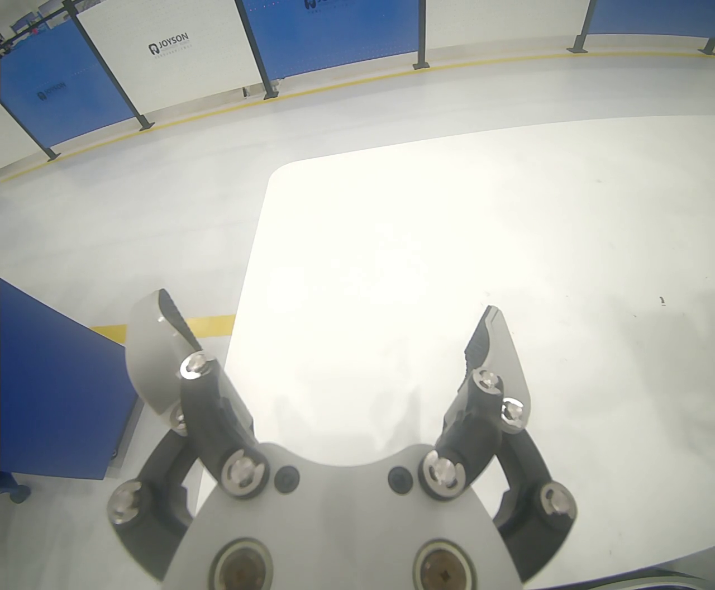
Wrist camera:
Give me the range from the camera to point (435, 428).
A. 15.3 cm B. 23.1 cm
B.
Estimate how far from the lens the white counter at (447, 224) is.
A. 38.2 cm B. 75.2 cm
A.
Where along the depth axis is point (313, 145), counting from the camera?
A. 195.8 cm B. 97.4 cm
A.
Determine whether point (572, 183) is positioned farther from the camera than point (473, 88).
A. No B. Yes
A.
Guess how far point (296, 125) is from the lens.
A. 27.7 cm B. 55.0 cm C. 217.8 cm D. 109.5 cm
C.
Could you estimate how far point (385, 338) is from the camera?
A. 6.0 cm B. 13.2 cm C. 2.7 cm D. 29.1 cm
D.
